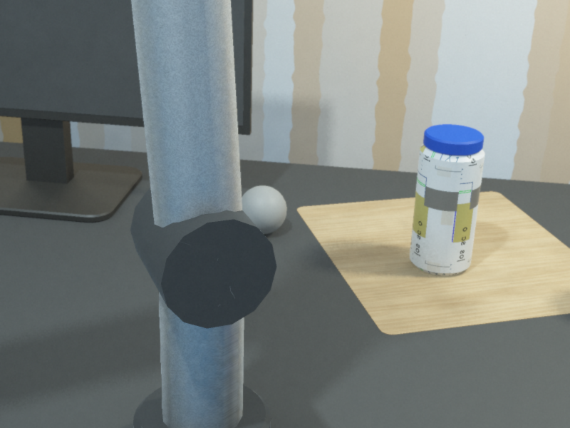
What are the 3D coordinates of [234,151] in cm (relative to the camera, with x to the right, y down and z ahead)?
(-3.2, -4.0, 57.5)

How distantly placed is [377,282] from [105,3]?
449mm

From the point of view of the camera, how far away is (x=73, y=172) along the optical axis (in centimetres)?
116.5

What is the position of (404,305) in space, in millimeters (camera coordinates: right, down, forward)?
(121, 93, 901)

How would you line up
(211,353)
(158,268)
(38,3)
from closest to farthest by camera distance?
(158,268) → (211,353) → (38,3)

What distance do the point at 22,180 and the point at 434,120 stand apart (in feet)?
2.131

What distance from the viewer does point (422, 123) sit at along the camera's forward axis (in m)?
1.430

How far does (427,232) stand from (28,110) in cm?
51.6

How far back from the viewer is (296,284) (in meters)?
0.937

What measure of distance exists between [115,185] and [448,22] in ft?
1.893

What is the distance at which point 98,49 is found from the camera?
1057mm

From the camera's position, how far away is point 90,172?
1183mm

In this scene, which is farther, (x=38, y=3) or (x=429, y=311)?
(x=38, y=3)

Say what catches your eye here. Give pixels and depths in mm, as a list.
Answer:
- ball [264,207]: 1014 mm

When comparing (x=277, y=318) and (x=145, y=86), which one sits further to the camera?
(x=277, y=318)

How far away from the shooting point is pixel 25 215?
3.505 feet

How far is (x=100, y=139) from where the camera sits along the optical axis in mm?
1514

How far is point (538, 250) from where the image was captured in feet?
3.372
